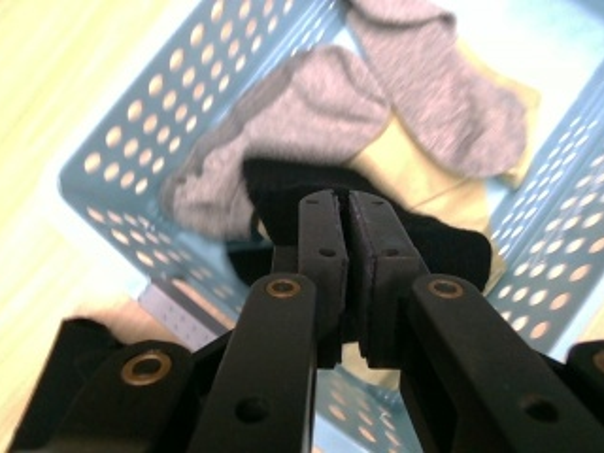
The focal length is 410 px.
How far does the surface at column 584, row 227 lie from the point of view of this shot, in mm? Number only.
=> 192
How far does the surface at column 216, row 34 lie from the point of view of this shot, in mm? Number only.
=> 201
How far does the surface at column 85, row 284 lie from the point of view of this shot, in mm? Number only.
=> 254
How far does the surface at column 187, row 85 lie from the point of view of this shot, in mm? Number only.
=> 210
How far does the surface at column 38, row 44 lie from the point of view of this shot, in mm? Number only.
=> 271
